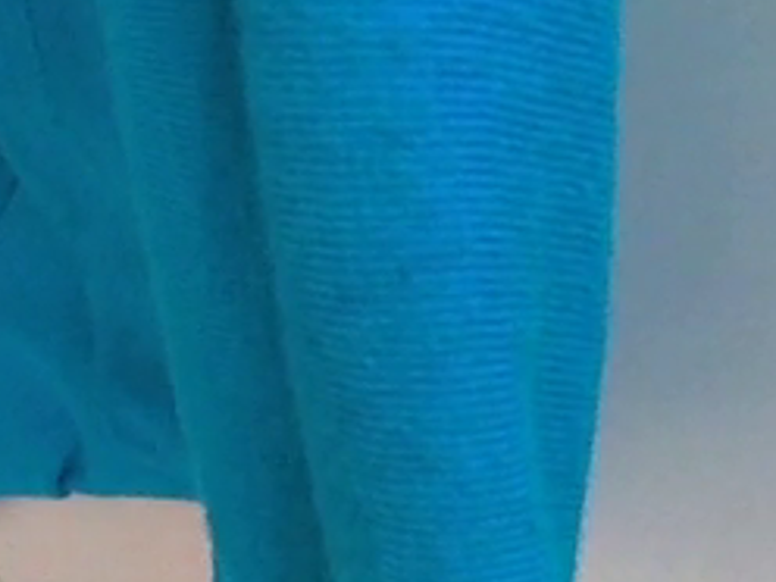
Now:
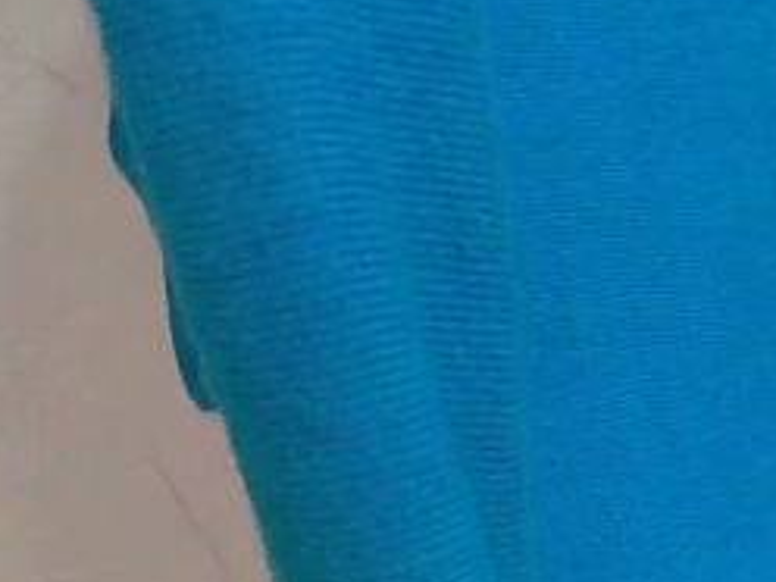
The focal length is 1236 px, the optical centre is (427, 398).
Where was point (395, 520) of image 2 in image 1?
moved
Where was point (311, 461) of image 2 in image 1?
moved
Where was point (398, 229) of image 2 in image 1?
moved
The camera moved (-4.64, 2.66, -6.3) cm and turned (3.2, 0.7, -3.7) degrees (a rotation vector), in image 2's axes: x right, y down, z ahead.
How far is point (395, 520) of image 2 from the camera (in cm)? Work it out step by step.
Same point in image 1: it moved, so can't triangulate
Depth ≈ 7.0 cm
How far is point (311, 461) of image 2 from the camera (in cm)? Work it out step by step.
Same point in image 1: it moved, so can't triangulate
Depth ≈ 6.8 cm
